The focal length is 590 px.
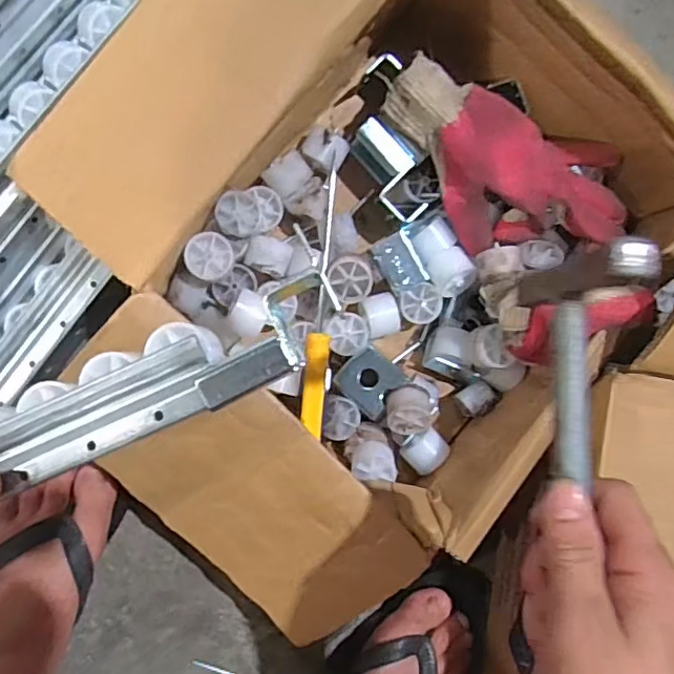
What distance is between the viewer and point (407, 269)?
0.471 metres

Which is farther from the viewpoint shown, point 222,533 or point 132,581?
point 132,581

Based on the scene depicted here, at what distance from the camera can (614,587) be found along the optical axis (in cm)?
24.7

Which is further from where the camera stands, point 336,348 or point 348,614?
point 336,348

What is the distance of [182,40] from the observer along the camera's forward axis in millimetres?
375

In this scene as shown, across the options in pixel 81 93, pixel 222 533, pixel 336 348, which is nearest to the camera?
pixel 81 93

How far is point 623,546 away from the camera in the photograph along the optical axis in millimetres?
255

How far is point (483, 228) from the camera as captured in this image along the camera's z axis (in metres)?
0.460

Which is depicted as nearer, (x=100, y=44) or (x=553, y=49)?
(x=100, y=44)

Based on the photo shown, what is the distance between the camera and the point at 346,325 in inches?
18.81

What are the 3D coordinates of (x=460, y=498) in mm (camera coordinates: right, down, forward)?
(88, 115, 421)

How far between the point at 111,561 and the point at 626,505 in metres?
0.397

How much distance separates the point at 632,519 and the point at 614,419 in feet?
0.475

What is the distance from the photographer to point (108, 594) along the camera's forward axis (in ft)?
1.583

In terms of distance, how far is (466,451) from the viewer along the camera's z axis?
46.9 cm

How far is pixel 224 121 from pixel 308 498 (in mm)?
248

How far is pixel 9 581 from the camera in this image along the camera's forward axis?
42.0 centimetres

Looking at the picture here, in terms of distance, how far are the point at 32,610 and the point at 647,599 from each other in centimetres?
39.1

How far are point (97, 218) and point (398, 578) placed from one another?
0.307 meters

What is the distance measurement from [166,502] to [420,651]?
24.0 cm

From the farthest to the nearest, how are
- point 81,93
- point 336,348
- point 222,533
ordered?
point 336,348
point 222,533
point 81,93

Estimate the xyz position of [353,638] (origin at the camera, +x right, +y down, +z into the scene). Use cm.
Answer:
(1.4, 26.1, 51.1)

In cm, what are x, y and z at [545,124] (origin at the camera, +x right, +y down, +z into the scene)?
(17.6, -18.0, 50.1)
